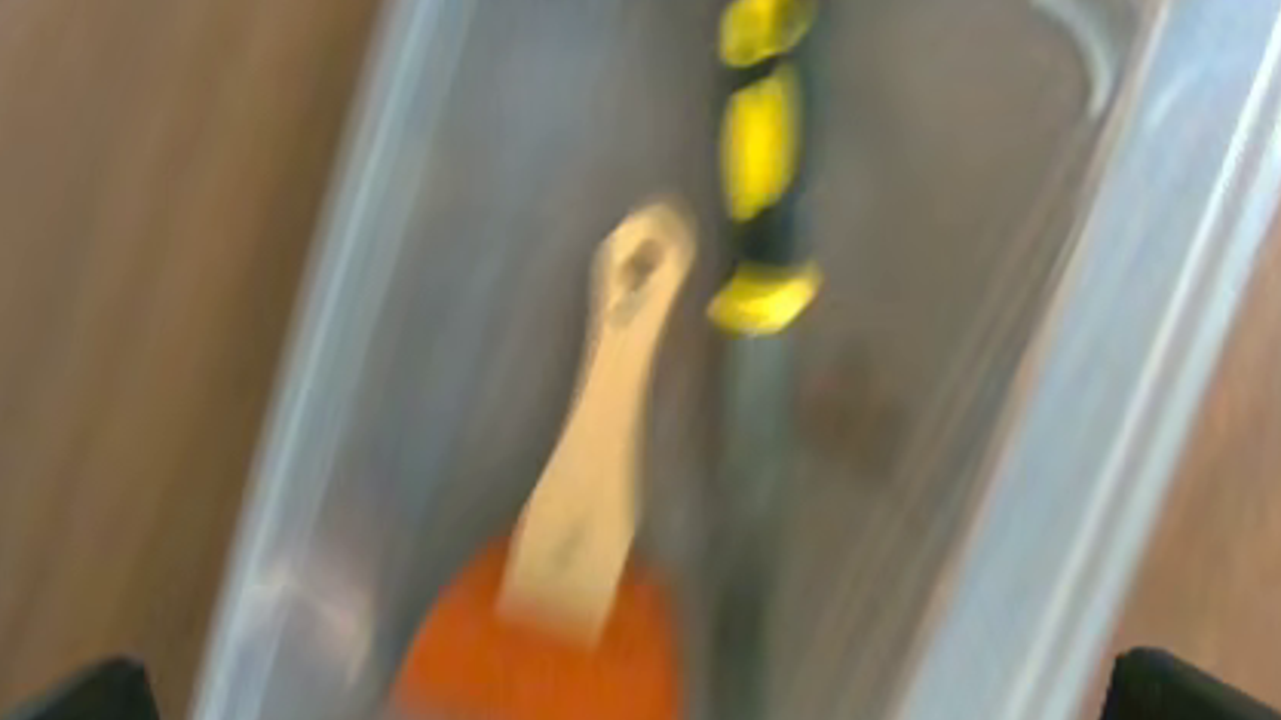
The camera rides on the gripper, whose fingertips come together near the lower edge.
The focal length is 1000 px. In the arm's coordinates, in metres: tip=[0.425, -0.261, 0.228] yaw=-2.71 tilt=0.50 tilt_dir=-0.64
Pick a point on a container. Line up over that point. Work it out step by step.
Container: pixel (1080, 29)
Spot straight below the gripper: (814, 448)
Gap right in the image ≈ 0.077 m
Gap up in the image ≈ 0.129 m
Image right, in the arm's axes = (cos(yaw), sin(yaw)) = (cos(-2.71), sin(-2.71)) = (-0.908, -0.418)
Image up, in the arm's axes = (-sin(yaw), cos(yaw)) = (0.418, -0.908)
Move = gap right * image right + gap up * image up = 0.077 * (-0.908, -0.418) + 0.129 * (0.418, -0.908) = (-0.016, -0.149) m
Goal = tip + move = (0.425, -0.261) + (-0.016, -0.149) = (0.409, -0.410) m
Length of the move = sqrt((-0.016)^2 + (-0.149)^2) = 0.150 m
Lined up already (within 0.02 m)? 0.150 >= 0.02, so no
